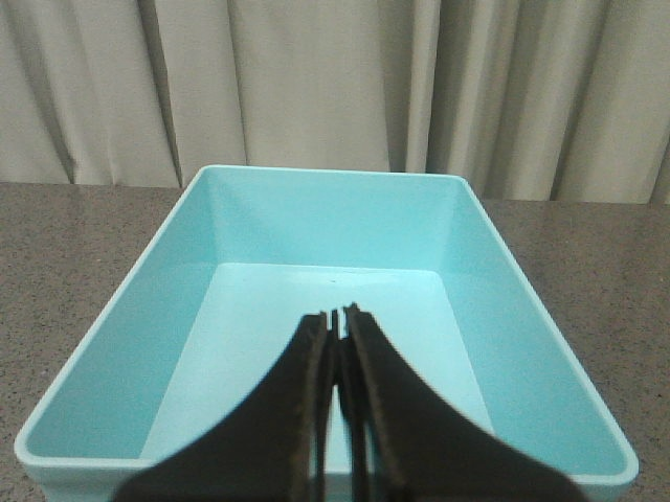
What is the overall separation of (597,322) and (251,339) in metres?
0.297

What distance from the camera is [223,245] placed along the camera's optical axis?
0.496m

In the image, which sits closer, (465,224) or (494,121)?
(465,224)

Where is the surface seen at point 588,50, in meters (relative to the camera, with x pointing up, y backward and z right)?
(0.216, -0.632, 0.309)

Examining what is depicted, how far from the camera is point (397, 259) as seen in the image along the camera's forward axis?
50.2 centimetres

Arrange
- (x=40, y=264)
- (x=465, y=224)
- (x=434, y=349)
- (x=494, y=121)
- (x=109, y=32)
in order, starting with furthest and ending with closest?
1. (x=494, y=121)
2. (x=109, y=32)
3. (x=40, y=264)
4. (x=465, y=224)
5. (x=434, y=349)

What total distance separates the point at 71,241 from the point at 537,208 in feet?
1.810

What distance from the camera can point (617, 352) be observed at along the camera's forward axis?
1.362 feet

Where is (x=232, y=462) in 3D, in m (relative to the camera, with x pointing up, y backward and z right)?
(-0.028, -0.061, -0.012)

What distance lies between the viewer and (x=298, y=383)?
0.085m

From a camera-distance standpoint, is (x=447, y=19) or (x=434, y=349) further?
(x=447, y=19)

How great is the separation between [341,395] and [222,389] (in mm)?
267

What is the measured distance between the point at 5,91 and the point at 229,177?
0.352 meters

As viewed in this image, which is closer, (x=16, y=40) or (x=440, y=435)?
(x=440, y=435)

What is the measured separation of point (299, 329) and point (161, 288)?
0.260m

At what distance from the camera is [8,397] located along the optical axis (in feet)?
1.145

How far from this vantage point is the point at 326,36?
587mm

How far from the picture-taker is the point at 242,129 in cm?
65.0

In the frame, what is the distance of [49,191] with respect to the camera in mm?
647

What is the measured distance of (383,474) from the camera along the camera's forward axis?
0.064 metres

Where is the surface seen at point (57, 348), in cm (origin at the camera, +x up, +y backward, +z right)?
(-9.2, -39.3, -21.2)

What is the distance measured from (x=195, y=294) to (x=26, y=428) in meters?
0.223

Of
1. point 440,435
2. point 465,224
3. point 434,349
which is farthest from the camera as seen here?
point 465,224
